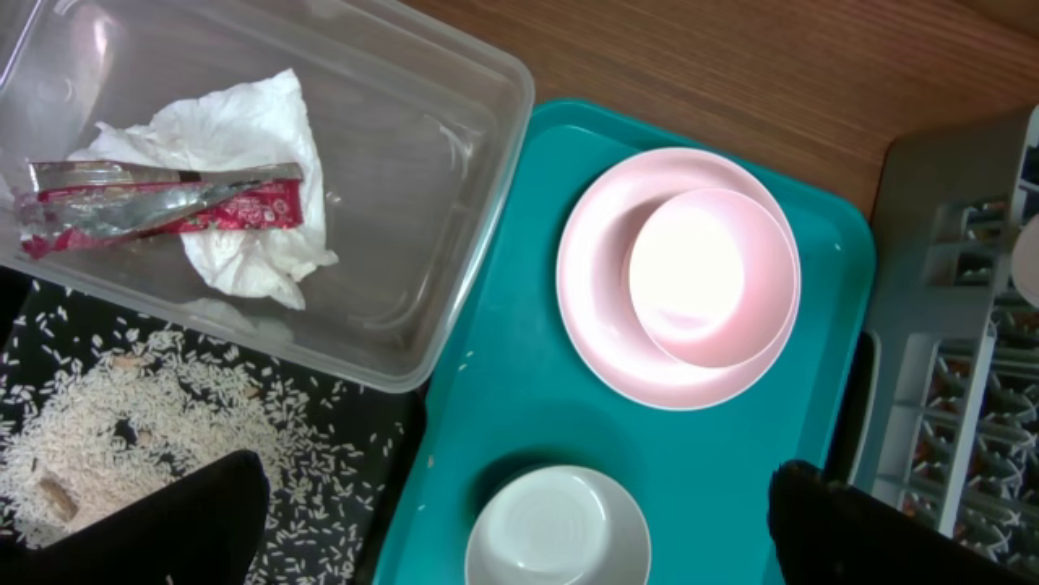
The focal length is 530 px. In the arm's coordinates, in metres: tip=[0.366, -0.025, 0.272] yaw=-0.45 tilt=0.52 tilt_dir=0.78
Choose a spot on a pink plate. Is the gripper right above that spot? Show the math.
Pink plate: at (658, 381)
Going straight down, the gripper lands at: (445, 354)
Error right in the image ≈ 0.152 m
Error up in the image ≈ -0.020 m
Image right, in the arm's axes = (cos(yaw), sin(yaw)) = (cos(-0.45), sin(-0.45)) = (0.900, -0.435)
Image up, in the arm's axes = (-sin(yaw), cos(yaw)) = (0.435, 0.900)
Move = error right × image right + error up × image up = 0.152 × (0.900, -0.435) + (-0.020) × (0.435, 0.900) = (0.128, -0.084) m
New position = tip + move = (0.366, -0.025) + (0.128, -0.084) = (0.494, -0.109) m
Distance to move = √(0.128² + (-0.084)²) = 0.153 m
Lined up (within 0.02 m)? 0.153 ≥ 0.02, so no
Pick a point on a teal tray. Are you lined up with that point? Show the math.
Teal tray: at (525, 411)
Going straight down, the gripper lands at: (445, 354)
Error right in the image ≈ 0.057 m
Error up in the image ≈ -0.041 m
Image right, in the arm's axes = (cos(yaw), sin(yaw)) = (cos(-0.45), sin(-0.45)) = (0.900, -0.435)
Image up, in the arm's axes = (-sin(yaw), cos(yaw)) = (0.435, 0.900)
Move = error right × image right + error up × image up = 0.057 × (0.900, -0.435) + (-0.041) × (0.435, 0.900) = (0.033, -0.062) m
New position = tip + move = (0.366, -0.025) + (0.033, -0.062) = (0.399, -0.087) m
Distance to move = √(0.033² + (-0.062)²) = 0.070 m
Lined up (within 0.02 m)? 0.070 ≥ 0.02, so no
